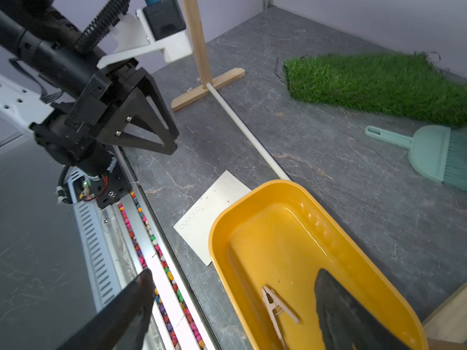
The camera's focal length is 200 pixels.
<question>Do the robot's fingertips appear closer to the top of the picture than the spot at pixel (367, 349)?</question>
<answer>Yes.</answer>
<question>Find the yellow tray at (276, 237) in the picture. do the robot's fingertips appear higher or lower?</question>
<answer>The robot's fingertips are lower in the picture.</answer>
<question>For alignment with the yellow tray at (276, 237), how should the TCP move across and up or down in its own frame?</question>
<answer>The gripper should go 7.0 cm right and 14.9 cm down.</answer>
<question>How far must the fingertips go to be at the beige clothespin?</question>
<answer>That's about 22.9 cm.</answer>
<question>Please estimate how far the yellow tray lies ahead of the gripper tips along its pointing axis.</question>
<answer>18.1 cm.</answer>
